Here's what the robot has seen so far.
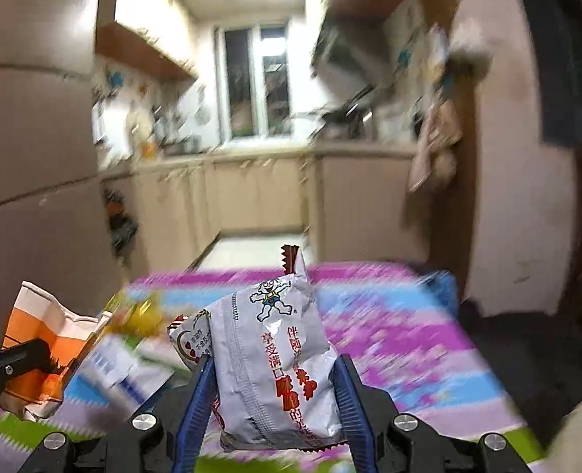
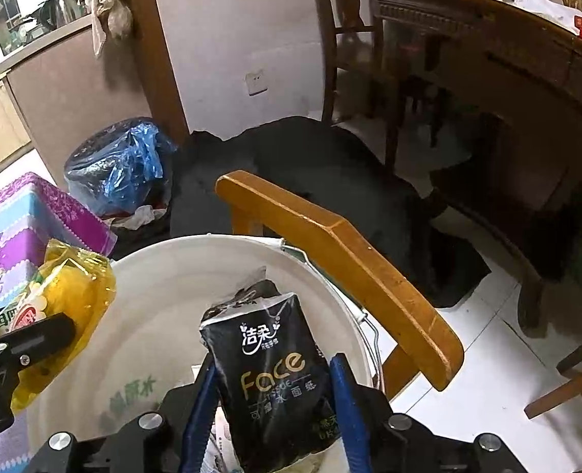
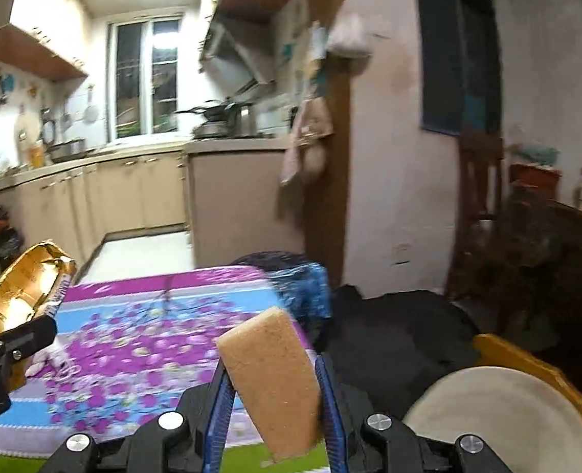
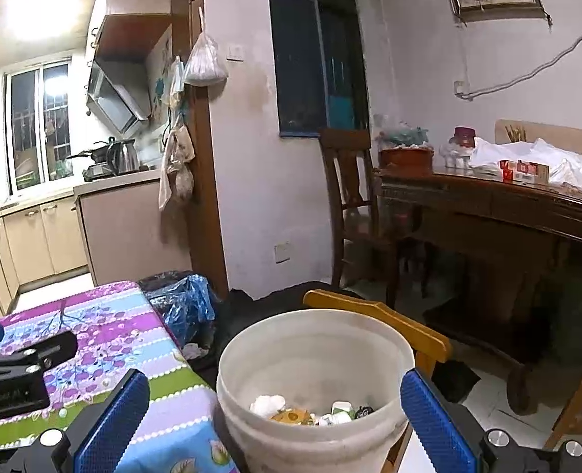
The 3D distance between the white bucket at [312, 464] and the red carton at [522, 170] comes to 0.8 meters.
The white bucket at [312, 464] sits 0.3 meters from the camera.
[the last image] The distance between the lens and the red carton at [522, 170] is 0.6 meters.
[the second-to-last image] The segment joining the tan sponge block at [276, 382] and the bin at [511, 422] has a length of 0.4 meters.
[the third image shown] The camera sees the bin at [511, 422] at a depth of 0.3 meters.
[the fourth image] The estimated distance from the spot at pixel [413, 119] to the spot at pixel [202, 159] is 1.4 meters.
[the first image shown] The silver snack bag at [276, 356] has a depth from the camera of 0.1 meters.
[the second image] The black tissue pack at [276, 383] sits 0.1 meters from the camera.
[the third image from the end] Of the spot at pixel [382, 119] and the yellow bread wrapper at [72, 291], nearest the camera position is the yellow bread wrapper at [72, 291].
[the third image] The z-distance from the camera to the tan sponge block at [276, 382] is 0.1 meters.
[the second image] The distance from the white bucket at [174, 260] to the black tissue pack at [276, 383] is 0.2 meters.
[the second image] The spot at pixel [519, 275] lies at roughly 0.9 meters from the camera.
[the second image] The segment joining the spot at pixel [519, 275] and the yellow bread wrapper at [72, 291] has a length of 1.1 meters.
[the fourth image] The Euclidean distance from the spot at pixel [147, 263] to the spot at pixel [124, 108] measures 1.3 meters.
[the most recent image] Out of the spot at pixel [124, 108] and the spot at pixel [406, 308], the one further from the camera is the spot at pixel [124, 108].
